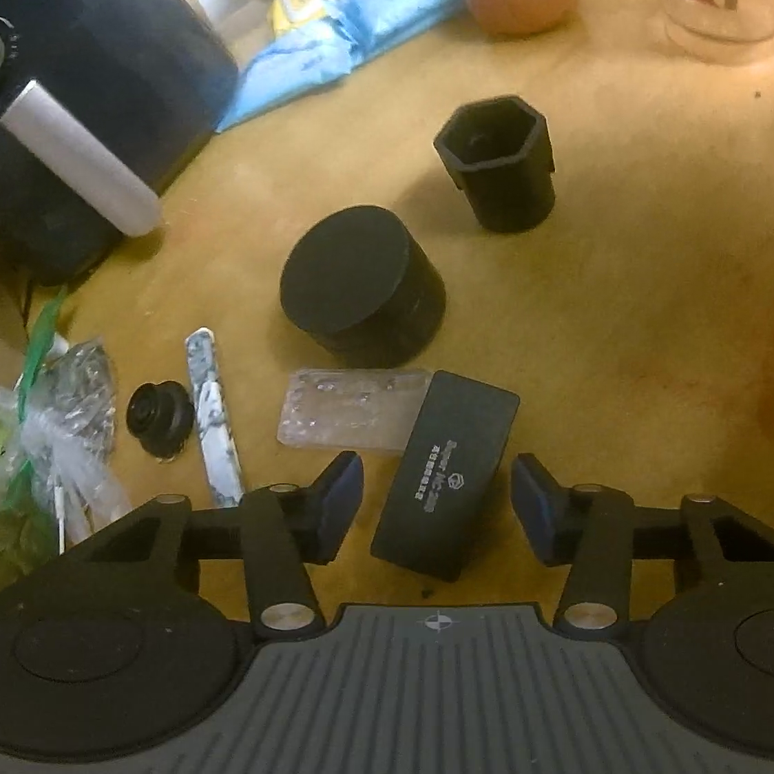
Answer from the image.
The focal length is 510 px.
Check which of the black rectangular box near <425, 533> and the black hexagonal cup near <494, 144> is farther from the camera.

the black hexagonal cup

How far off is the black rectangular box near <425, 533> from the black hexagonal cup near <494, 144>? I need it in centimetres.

approx. 15.9 centimetres

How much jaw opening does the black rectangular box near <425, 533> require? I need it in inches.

approx. 1.2 inches

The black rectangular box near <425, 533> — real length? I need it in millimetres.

approx. 68 millimetres

